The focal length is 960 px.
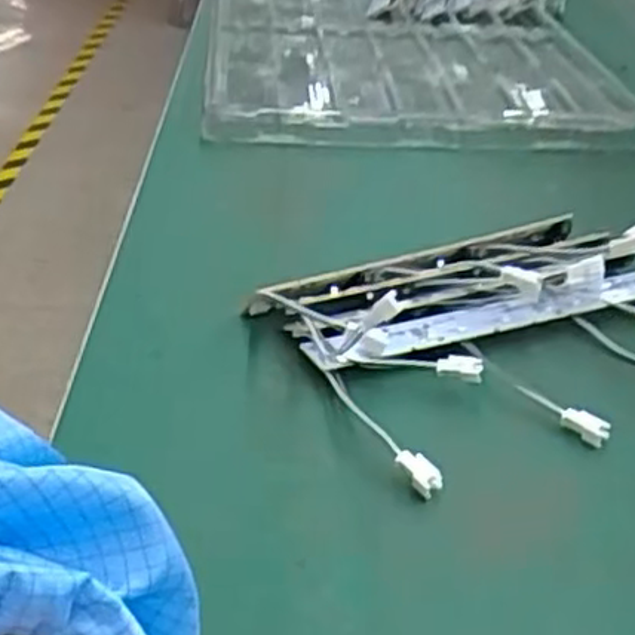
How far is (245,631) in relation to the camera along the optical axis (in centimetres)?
30.2

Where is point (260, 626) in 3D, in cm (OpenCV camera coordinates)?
(-1.8, 9.9, 30.4)

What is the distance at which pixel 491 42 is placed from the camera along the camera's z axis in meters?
0.90

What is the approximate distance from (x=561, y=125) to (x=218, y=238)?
253 mm

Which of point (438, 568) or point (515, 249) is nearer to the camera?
point (438, 568)

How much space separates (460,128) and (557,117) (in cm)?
7.1

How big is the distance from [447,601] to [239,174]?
15.39 inches

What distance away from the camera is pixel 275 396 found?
0.41m

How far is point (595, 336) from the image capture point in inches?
17.89

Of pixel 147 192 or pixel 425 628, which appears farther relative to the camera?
pixel 147 192

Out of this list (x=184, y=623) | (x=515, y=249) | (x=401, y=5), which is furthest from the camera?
(x=401, y=5)

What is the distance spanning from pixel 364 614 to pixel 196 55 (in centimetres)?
59.7

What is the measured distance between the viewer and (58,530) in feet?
0.76

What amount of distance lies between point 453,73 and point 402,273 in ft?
1.20

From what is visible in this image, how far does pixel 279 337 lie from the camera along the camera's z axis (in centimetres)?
44.7

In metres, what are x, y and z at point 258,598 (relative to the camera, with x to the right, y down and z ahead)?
(-0.019, 0.092, 0.311)

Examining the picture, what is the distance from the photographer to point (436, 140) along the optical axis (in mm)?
664

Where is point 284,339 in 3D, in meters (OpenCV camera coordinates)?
(-0.015, 0.010, 0.445)

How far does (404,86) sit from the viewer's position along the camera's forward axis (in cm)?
80.2

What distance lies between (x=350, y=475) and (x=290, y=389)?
0.213ft

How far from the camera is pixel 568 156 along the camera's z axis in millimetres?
658

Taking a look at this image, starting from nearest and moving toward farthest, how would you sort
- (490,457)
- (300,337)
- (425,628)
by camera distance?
(425,628) < (490,457) < (300,337)

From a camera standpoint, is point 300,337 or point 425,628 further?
point 300,337
